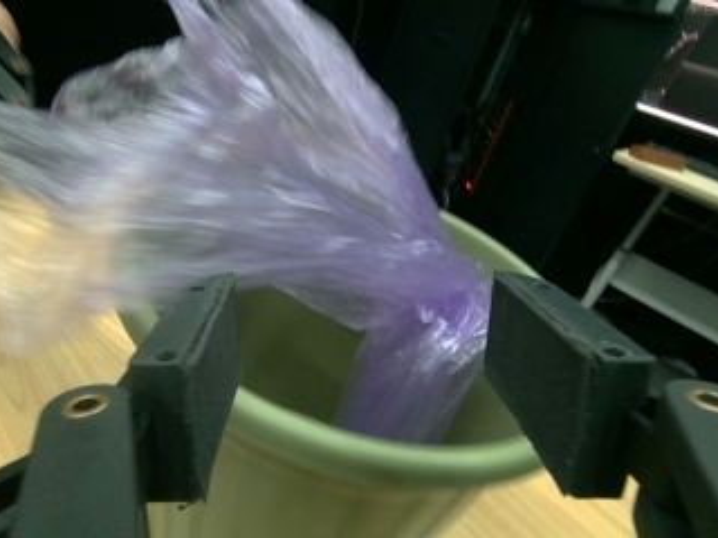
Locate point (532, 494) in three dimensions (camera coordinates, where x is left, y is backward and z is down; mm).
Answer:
(-140, -406, 183)

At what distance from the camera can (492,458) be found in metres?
0.15

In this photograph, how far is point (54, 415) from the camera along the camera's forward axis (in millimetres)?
58

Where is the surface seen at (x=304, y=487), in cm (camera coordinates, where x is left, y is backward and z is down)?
(1.8, -15.5, 7.0)

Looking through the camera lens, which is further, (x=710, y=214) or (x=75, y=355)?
(x=710, y=214)

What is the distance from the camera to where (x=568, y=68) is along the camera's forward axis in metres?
1.78

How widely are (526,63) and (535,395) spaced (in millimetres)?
2166

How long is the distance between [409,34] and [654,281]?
1.26 metres

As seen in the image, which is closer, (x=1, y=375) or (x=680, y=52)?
(x=1, y=375)

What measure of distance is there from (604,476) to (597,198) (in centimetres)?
195.6

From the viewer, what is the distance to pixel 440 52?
5.162 ft

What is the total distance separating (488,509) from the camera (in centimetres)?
37.9

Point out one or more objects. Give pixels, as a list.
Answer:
- bag [274,169]

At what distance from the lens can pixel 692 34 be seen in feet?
5.26

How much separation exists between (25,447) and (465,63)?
61.67 inches

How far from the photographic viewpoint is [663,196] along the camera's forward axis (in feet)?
5.71

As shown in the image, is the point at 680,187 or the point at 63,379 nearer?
the point at 63,379

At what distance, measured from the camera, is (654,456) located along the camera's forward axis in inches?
2.66
